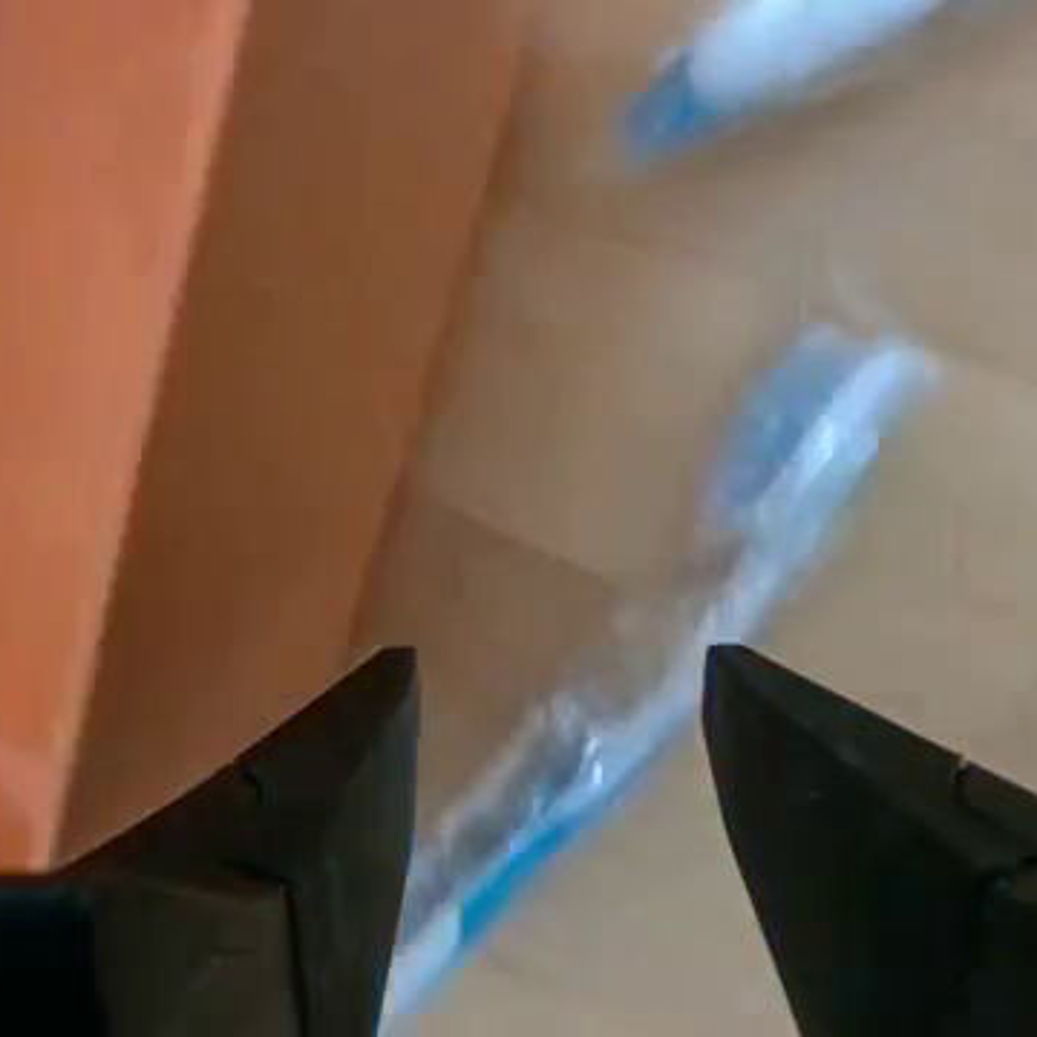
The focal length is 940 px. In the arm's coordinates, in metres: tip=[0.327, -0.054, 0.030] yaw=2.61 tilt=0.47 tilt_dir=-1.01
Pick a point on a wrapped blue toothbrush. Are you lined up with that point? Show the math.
Wrapped blue toothbrush: at (724, 589)
Spot straight below the gripper: (633, 618)
Offset right in the image ≈ 0.013 m
Offset up in the image ≈ 0.005 m
Image right, in the arm's axes = (cos(yaw), sin(yaw)) = (cos(2.61), sin(2.61)) = (-0.862, 0.507)
Image up, in the arm's axes = (-sin(yaw), cos(yaw)) = (-0.507, -0.862)
Move = offset right * image right + offset up * image up = 0.013 * (-0.862, 0.507) + 0.005 * (-0.507, -0.862) = (-0.014, 0.002) m
New position = tip + move = (0.327, -0.054) + (-0.014, 0.002) = (0.313, -0.052) m
Distance to move = sqrt((-0.014)^2 + 0.002^2) = 0.014 m
Lined up (within 0.02 m)? 0.014 < 0.02, so yes
